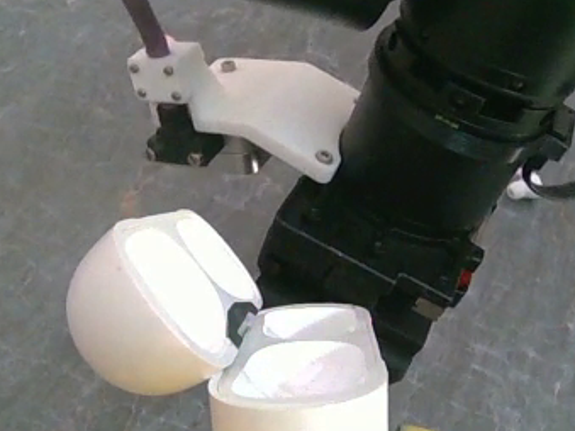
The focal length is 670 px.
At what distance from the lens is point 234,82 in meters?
0.24

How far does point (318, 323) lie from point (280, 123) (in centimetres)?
14.0

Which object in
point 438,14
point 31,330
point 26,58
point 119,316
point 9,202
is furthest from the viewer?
point 26,58

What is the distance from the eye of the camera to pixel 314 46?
0.52 metres

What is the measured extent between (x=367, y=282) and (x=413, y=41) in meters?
0.07

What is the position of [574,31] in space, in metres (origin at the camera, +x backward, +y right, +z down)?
(-0.164, 0.070, -0.045)

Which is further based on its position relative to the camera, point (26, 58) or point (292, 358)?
point (26, 58)

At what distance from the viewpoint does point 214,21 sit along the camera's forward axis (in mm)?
517

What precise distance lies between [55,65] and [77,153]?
87 millimetres

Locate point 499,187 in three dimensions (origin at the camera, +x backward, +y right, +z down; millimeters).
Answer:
(-205, 65, -9)

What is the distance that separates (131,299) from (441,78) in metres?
0.13

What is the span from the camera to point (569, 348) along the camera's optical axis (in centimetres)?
36.1

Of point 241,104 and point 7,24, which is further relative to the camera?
point 7,24

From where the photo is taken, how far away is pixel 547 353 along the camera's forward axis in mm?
356

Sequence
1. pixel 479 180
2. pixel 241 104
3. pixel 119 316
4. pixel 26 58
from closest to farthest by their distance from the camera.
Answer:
pixel 119 316
pixel 479 180
pixel 241 104
pixel 26 58

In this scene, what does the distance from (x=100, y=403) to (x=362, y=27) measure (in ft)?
0.68

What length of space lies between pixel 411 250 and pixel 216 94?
0.09m

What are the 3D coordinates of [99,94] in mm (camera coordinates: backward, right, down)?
(-437, -122, -79)

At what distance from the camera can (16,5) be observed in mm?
487

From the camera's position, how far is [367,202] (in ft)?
0.70

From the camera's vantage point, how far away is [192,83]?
228mm

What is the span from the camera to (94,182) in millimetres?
384

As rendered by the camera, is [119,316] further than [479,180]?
No
